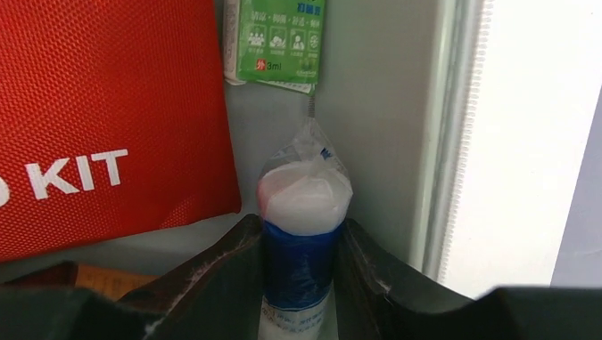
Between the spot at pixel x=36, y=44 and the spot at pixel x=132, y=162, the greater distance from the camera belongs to the spot at pixel x=132, y=162.
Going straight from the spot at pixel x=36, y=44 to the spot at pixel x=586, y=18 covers 31.1 centimetres.
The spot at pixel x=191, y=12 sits 11.8 centimetres from the camera.
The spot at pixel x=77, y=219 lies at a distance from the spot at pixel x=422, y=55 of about 11.6 centimetres.
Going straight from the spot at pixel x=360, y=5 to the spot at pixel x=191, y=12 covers 5.4 centimetres.
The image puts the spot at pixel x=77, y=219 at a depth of 12.2 centimetres.
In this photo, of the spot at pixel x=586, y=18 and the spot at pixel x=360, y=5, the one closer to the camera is the spot at pixel x=360, y=5.
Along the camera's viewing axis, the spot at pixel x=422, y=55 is 10.6 centimetres out.
